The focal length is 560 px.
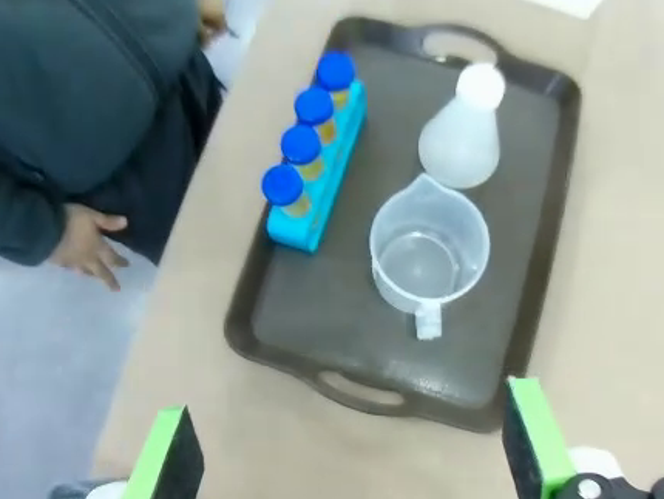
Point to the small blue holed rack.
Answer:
(315, 178)

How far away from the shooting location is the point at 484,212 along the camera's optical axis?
1.842 ft

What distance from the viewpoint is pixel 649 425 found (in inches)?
19.77

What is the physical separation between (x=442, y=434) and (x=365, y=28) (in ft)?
1.45

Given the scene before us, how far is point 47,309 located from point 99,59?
125.9 centimetres

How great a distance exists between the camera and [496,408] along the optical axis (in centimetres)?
50.7

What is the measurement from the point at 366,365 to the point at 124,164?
38.5cm

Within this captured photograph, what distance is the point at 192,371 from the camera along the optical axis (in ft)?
1.79

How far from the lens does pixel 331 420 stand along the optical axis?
52.7cm

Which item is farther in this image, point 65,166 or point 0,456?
point 0,456

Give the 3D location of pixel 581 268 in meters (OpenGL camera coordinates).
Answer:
(0.260, -0.019, -0.546)

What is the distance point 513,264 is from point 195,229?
0.33 meters

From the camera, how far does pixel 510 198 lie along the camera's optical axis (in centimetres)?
56.3

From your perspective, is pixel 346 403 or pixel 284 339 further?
pixel 284 339

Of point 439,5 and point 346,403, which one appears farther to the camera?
point 439,5

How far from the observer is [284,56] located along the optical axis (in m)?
0.62

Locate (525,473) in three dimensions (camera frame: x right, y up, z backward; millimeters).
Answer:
(43, -49, -112)

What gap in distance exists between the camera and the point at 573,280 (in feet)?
1.78
